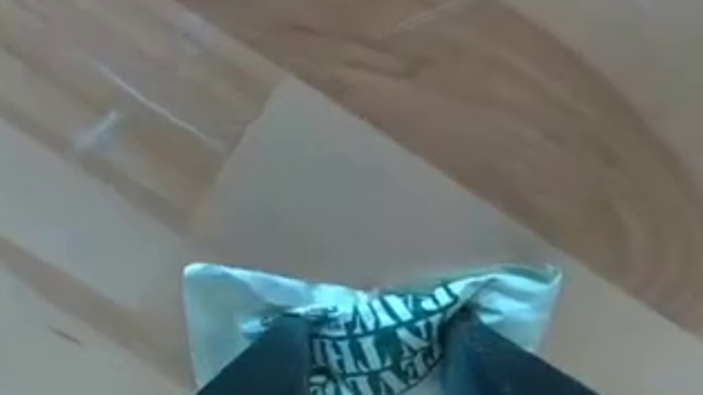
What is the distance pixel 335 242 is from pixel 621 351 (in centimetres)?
4.6

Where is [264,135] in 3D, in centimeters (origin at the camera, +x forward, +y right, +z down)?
(9.6, -1.1, -0.8)

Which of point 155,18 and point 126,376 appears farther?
point 126,376

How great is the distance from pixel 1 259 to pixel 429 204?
0.063m

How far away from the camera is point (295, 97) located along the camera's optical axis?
0.307 feet

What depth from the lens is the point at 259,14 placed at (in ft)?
0.294

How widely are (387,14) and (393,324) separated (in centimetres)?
4.4

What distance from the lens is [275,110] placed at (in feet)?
0.309

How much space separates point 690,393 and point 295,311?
0.062 metres

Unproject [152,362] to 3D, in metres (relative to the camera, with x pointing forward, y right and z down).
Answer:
(0.111, -0.031, 0.026)

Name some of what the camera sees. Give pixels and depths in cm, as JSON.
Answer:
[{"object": "crumpled Stevia packet", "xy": [373, 318], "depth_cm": 10.5}]

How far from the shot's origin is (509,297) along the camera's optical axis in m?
0.105

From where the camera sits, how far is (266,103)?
0.094 m

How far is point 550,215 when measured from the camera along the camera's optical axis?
99 millimetres

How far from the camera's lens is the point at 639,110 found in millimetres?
93

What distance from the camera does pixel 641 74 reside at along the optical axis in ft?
0.300

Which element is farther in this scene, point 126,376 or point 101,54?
point 126,376
